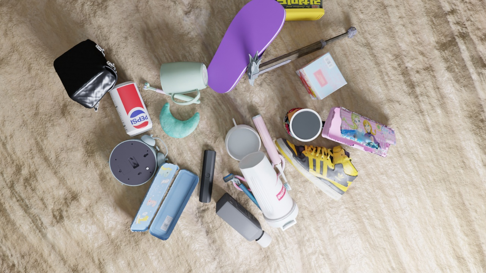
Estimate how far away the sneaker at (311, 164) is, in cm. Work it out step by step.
Edge pixels: (277, 138), (344, 193)
True span across the view ≈ 22.9 cm
Span in the image = √((344 − 277)² + (193 − 138)²) = 87 px
Focal length ≈ 350 px
Depth = focal length × true span ÷ span in the image = 350 × 22.9 ÷ 87 = 92.1 cm
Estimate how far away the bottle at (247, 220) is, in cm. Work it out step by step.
Edge pixels: (218, 200), (269, 243)
True span across the view ≈ 18.2 cm
Span in the image = √((269 − 218)² + (243 − 200)²) = 67 px
Depth = focal length × true span ÷ span in the image = 350 × 18.2 ÷ 67 = 95.1 cm
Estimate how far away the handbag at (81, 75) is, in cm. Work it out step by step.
Edge pixels: (59, 55), (97, 109)
True span across the view ≈ 16.2 cm
Span in the image = √((97 − 59)² + (109 − 55)²) = 66 px
Depth = focal length × true span ÷ span in the image = 350 × 16.2 ÷ 66 = 85.9 cm
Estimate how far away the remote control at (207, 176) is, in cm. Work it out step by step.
Edge pixels: (210, 150), (204, 203)
True span across the view ≈ 14.7 cm
Span in the image = √((210 − 204)² + (203 − 150)²) = 53 px
Depth = focal length × true span ÷ span in the image = 350 × 14.7 ÷ 53 = 97.1 cm
